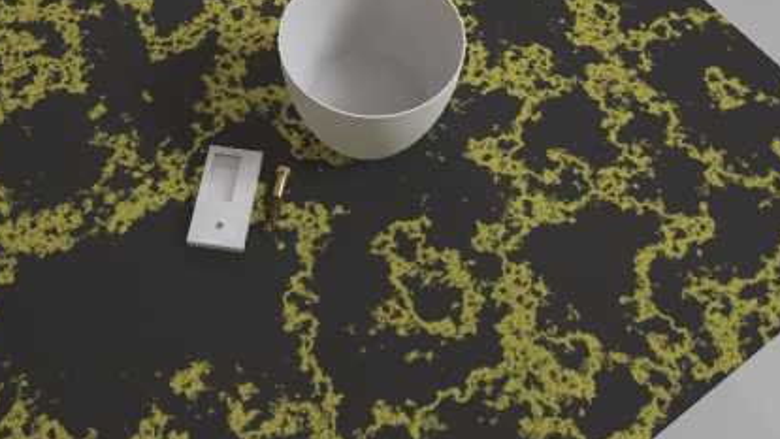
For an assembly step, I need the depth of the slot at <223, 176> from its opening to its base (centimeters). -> About 0.5 centimetres
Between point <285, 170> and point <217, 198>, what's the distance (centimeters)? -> About 5.6 centimetres
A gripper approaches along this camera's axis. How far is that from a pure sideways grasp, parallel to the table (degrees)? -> About 67 degrees
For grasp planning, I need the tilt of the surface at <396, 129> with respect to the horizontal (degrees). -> About 86 degrees
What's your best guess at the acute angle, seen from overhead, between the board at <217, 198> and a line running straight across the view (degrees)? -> About 83 degrees
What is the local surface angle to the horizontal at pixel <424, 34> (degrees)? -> About 79 degrees
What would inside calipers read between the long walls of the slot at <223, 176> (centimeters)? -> About 2.1 centimetres
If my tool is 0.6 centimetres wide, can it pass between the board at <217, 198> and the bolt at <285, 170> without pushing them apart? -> Yes
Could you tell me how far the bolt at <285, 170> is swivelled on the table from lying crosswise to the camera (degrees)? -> About 80 degrees
